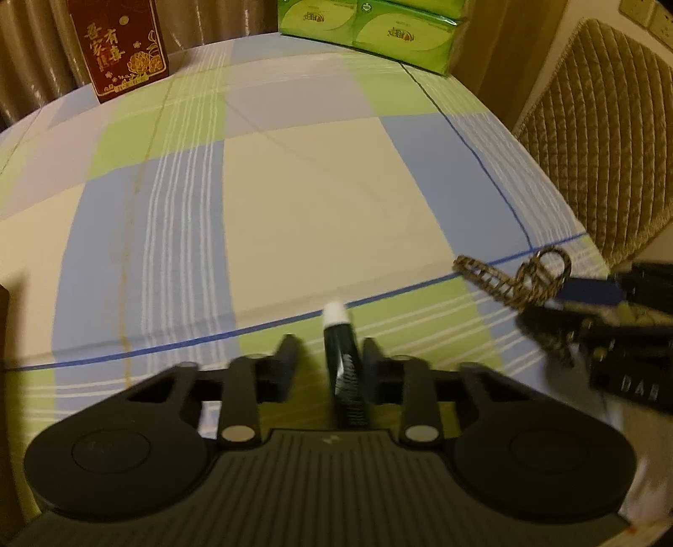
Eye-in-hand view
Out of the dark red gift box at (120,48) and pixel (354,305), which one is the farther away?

the dark red gift box at (120,48)

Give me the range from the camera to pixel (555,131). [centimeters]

approx. 56.7 centimeters

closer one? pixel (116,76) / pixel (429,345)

pixel (429,345)

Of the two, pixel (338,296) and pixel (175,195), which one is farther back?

pixel (175,195)

